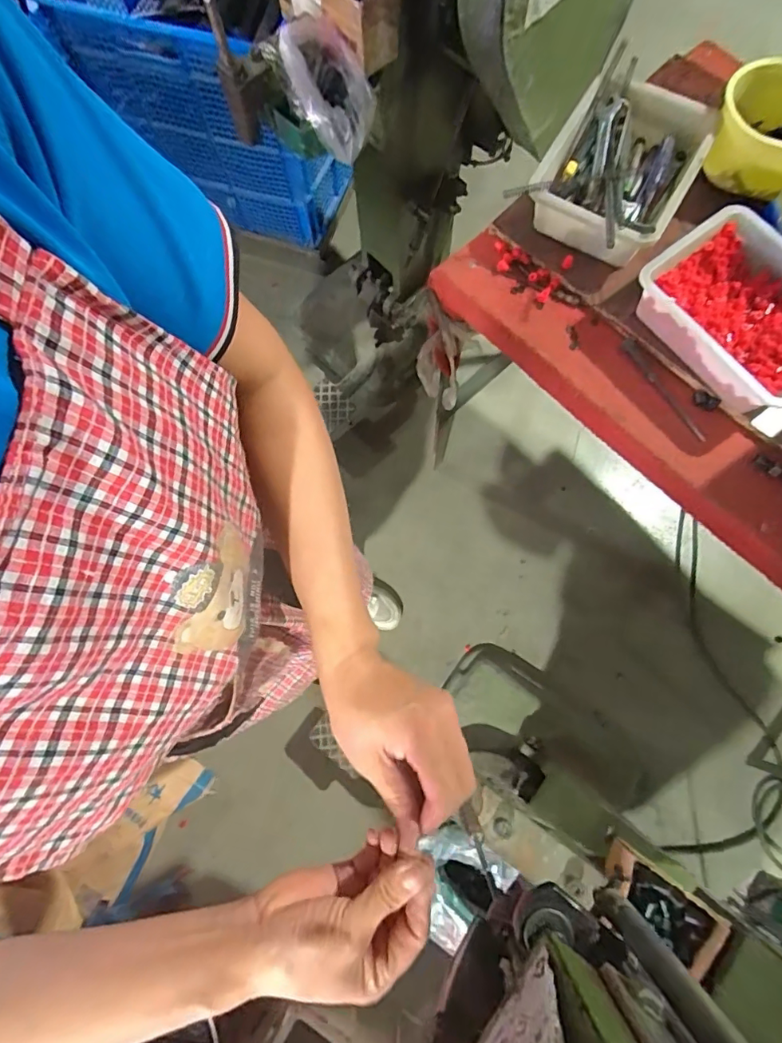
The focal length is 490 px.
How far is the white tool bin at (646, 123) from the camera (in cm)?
66.2
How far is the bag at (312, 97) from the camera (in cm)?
79.1
